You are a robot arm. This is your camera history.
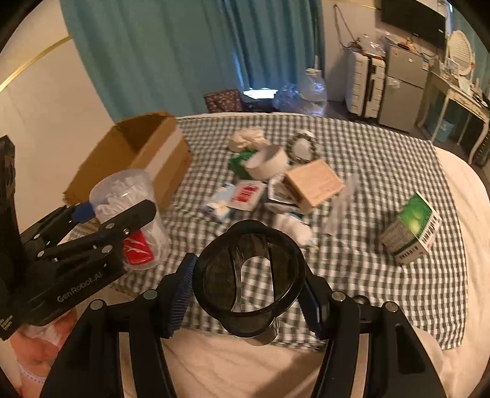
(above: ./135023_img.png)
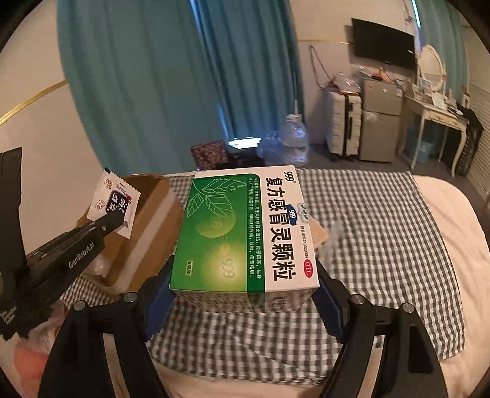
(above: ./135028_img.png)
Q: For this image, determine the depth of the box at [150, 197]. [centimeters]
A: 34.7 centimeters
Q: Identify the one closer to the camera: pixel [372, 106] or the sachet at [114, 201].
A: The sachet at [114, 201]
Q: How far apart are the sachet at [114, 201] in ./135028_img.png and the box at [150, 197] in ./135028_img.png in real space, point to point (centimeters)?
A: 17.2 centimeters
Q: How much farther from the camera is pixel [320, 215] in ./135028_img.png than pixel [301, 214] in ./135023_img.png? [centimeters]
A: 11.1 centimeters
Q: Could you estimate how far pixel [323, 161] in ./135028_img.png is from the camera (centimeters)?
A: 162.0 centimeters
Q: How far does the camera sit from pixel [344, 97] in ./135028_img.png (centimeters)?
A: 121.9 centimeters
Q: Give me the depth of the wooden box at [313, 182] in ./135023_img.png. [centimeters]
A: 30.1 centimeters
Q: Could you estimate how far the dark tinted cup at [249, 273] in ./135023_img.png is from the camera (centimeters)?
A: 28.5 centimeters
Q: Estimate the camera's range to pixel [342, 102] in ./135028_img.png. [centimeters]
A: 125.0 centimeters
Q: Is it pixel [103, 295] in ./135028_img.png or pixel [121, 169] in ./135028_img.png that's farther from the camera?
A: Pixel [121, 169] in ./135028_img.png
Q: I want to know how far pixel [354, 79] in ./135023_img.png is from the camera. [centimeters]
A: 110.3 centimeters
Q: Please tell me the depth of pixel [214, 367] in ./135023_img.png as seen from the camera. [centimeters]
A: 20.0 centimeters
